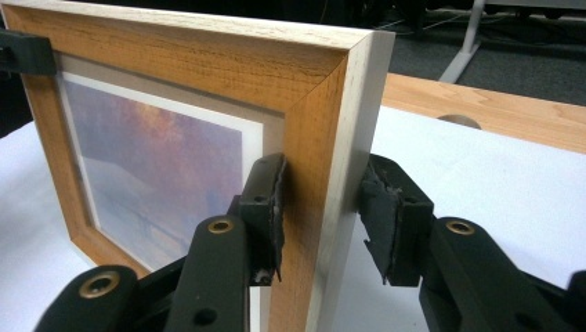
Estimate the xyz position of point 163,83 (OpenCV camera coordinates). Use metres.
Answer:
(-0.058, -0.037, 0.136)

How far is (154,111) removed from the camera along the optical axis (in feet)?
0.505

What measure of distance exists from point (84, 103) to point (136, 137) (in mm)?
54

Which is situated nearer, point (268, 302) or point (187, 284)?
point (187, 284)

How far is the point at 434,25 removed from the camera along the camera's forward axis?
1669 mm

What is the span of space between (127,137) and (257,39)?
0.130 meters

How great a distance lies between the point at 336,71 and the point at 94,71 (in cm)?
16.4

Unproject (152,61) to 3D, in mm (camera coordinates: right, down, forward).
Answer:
(-60, -45, 128)

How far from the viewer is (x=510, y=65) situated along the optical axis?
1380mm

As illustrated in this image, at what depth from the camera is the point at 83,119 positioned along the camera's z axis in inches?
7.94

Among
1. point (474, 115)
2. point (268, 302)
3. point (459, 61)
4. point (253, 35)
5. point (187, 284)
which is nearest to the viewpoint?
point (187, 284)

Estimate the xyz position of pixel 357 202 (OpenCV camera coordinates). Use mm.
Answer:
(22, 12, 100)

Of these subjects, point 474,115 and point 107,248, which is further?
point 474,115

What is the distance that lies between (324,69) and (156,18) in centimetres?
7.1

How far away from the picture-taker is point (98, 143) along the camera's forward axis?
0.201m

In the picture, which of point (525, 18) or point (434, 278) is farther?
point (525, 18)

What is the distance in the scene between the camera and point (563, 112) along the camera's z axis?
322 mm

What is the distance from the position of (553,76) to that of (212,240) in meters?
1.716

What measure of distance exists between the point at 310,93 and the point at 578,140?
34.7cm

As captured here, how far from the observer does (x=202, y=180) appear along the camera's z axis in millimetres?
146

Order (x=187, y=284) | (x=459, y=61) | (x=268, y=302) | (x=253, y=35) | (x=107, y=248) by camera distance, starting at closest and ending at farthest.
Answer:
(x=187, y=284) < (x=253, y=35) < (x=268, y=302) < (x=107, y=248) < (x=459, y=61)

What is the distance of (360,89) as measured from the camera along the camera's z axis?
0.075 meters

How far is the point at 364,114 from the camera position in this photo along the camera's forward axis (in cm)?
8.2
